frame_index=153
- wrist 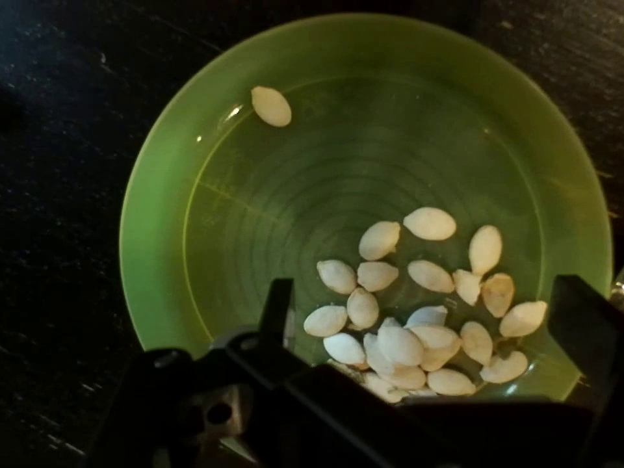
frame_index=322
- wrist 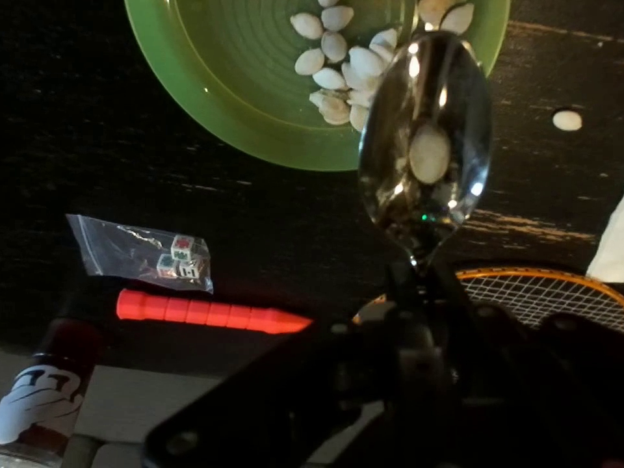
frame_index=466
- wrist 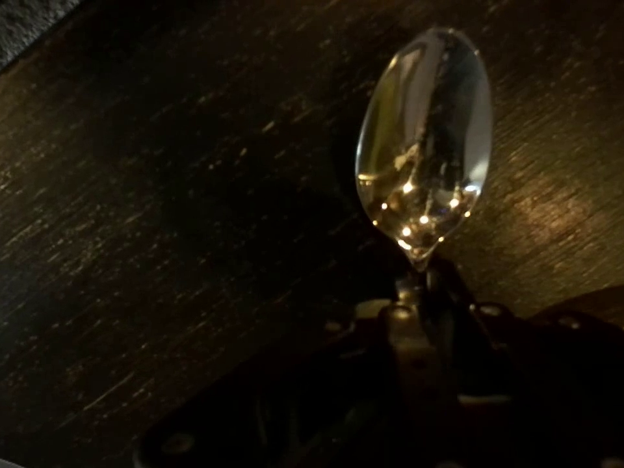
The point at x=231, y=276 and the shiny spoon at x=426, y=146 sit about 3.2 inches from each other.
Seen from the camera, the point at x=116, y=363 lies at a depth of 7.1 inches.
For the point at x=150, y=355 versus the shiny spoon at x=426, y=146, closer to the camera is the shiny spoon at x=426, y=146.
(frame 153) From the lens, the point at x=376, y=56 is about 6.8 inches away.
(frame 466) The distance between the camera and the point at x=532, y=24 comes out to 5.9 inches.
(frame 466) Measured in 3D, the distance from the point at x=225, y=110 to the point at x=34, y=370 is 4.7 inches.
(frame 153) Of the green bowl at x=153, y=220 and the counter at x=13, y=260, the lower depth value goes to the green bowl.
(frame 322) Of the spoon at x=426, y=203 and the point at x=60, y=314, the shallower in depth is the spoon at x=426, y=203.
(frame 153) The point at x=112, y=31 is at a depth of 8.0 inches.
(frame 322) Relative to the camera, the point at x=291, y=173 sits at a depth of 13.4 inches.
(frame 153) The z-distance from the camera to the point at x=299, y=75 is 7.2 inches.
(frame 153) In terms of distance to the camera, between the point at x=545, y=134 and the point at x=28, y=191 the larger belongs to the point at x=28, y=191.
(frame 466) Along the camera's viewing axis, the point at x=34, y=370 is 7.1 inches out.
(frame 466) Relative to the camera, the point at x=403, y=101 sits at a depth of 5.7 inches.
